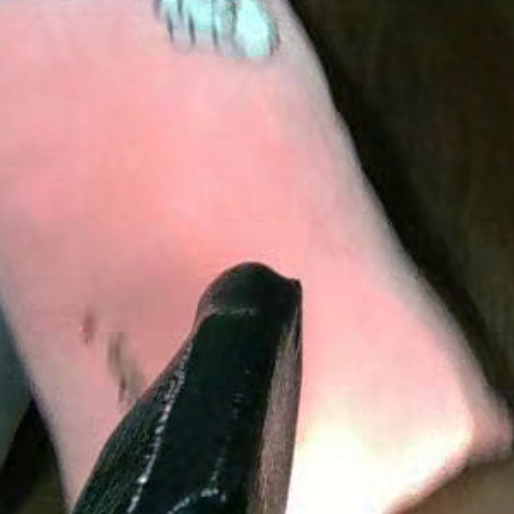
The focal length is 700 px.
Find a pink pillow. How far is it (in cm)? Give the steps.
Location: (112, 162)
Opposite edges: (10, 324), (353, 152)
Span in pixels = sqrt((353 - 10)^2 + (324 - 152)^2) = 384 px
Real span ≈ 21.2 cm
Distance = focal length * real span / span in pixels = 700 * 21.2 / 384 = 38.6 cm
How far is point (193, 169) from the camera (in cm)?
37.1
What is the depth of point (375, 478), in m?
0.377
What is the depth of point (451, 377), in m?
0.396
